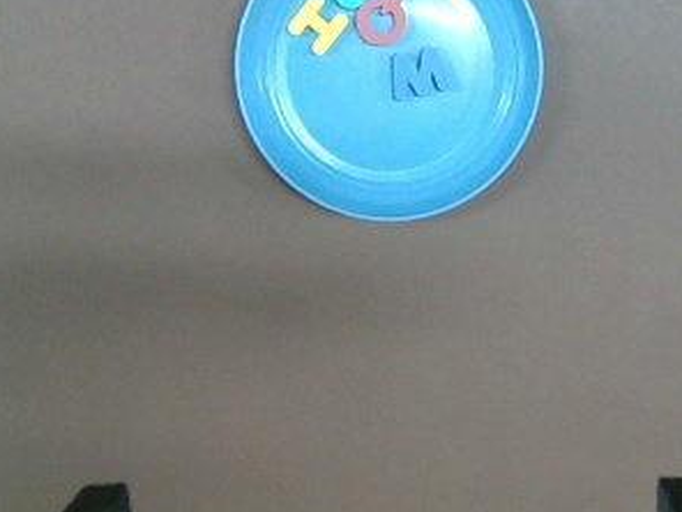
[request] quick q: point x=427, y=402 under 30 cm from the cam? Write 1 for yes and 0 for no.
[reply] 0
[request] quick q: the blue plate located at x=406, y=153 under 30 cm from the cam? Write 1 for yes and 0 for no.
[reply] 0
[request] quick q: point x=259, y=100 under 30 cm from the cam? Write 1 for yes and 0 for no.
[reply] 0
[request] quick q: point x=233, y=107 under 28 cm from the cam? Write 1 for yes and 0 for no.
[reply] 0
